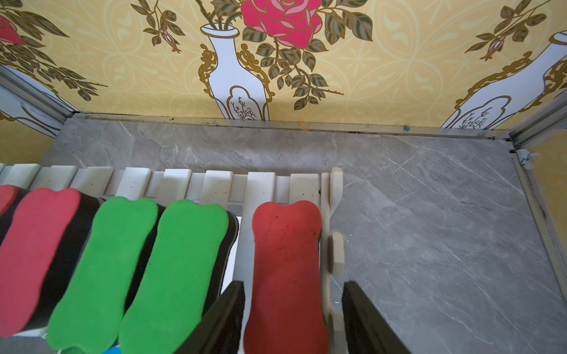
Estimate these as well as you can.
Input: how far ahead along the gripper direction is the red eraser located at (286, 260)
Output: 0.006 metres
